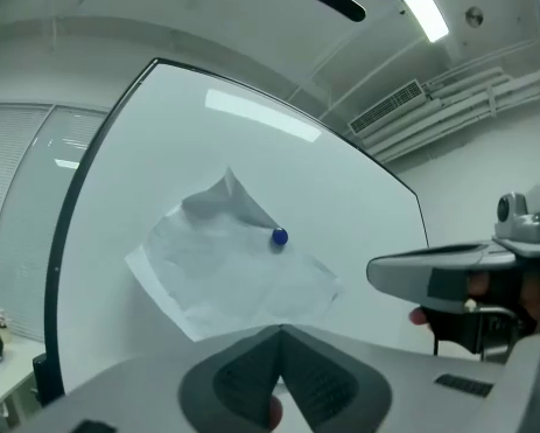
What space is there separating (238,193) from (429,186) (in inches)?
92.45

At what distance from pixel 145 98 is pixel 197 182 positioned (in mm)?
204

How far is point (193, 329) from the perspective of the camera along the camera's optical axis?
168 millimetres

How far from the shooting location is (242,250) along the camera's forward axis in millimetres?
244

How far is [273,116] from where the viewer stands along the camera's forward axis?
39.1 cm

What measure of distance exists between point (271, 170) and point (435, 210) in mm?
2194

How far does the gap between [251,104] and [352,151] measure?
0.34 metres

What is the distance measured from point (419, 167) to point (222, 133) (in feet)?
7.91

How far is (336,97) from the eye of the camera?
186.7 centimetres

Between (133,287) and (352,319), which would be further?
(352,319)

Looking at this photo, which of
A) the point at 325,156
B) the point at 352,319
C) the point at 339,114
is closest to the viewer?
the point at 352,319

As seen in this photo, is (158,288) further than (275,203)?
No

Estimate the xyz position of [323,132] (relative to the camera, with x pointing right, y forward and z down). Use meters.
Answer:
(0.150, 0.473, -0.243)

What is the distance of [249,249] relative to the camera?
0.818 ft

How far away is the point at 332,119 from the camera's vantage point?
2122 mm

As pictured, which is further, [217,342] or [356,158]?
[356,158]

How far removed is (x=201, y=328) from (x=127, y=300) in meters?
0.09

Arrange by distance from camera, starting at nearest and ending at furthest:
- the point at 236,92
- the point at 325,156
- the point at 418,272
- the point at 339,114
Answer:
the point at 418,272, the point at 236,92, the point at 325,156, the point at 339,114

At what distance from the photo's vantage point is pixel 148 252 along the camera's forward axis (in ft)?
0.60

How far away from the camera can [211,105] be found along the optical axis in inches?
12.51

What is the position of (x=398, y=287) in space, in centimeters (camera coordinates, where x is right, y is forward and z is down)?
(8.1, 8.9, 4.3)

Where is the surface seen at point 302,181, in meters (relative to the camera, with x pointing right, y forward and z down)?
(0.066, 0.357, -0.073)

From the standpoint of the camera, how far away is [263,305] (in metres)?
0.23
